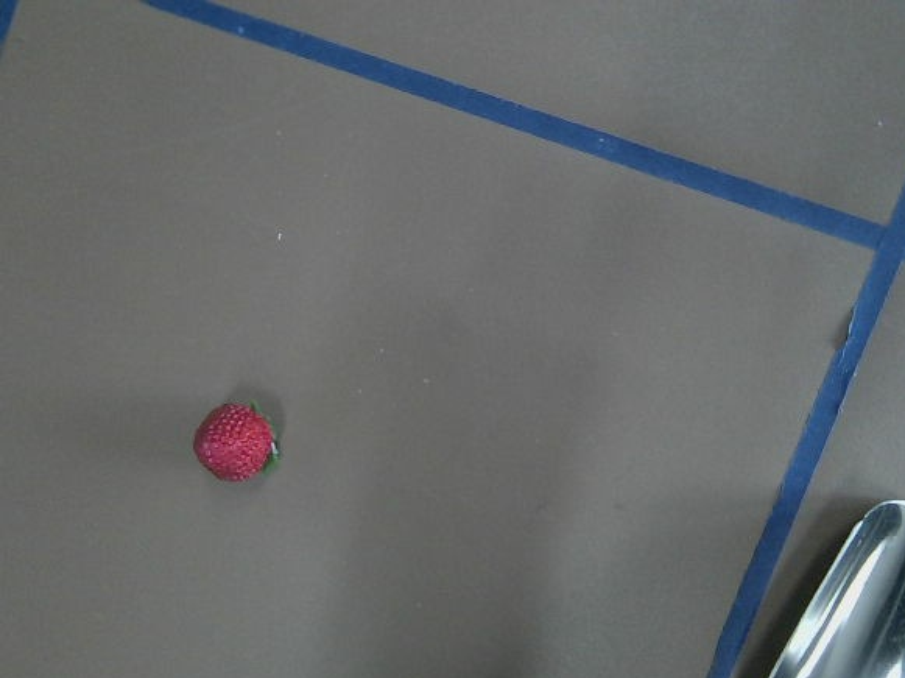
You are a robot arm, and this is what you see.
Question: Let's figure out how wide the strawberry located at (234, 443) is.
Options: 6.3 cm | 3.1 cm | 9.0 cm | 4.4 cm
Answer: 3.1 cm

Question: Kindly provide the distance between the metal scoop located at (873, 639) and the strawberry located at (234, 443).
Options: 164.9 cm | 48.5 cm | 26.3 cm | 89.5 cm
Answer: 26.3 cm

